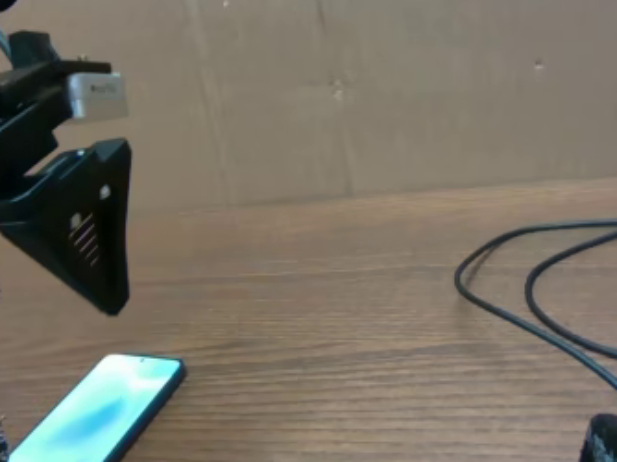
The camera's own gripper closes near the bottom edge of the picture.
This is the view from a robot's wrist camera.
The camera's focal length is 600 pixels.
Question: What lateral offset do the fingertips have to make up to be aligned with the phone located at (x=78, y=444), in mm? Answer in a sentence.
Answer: The arm's lateral step to align the jaws with the phone located at (x=78, y=444) is 135 millimetres left.

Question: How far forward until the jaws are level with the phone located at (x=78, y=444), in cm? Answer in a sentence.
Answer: The axial distance from the jaws to the phone located at (x=78, y=444) is 20.8 centimetres.

